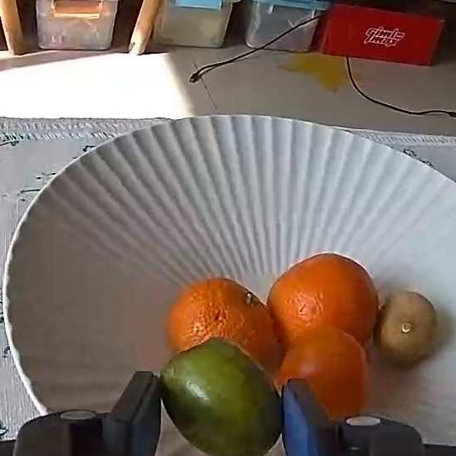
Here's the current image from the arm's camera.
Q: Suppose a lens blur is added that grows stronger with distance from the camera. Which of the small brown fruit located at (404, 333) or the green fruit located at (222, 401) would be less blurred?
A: the green fruit
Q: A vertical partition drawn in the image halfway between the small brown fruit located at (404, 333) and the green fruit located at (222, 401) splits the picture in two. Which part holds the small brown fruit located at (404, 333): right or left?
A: right
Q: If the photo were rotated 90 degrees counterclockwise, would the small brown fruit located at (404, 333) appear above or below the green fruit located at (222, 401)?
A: above
